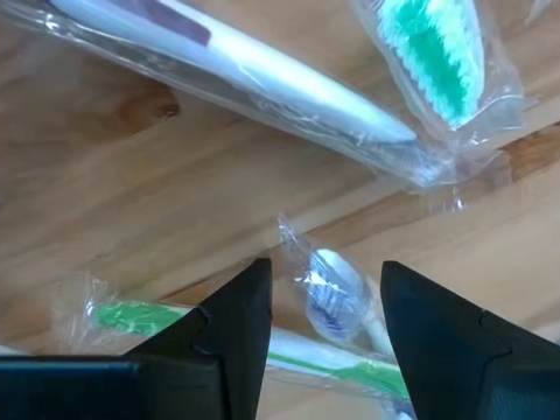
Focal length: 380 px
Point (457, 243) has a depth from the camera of 0.13 m.
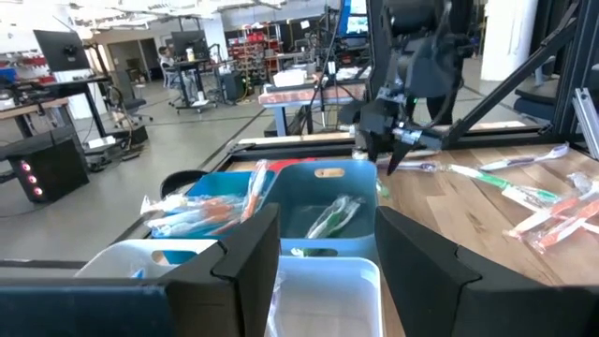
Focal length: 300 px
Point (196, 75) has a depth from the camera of 5.16 m.
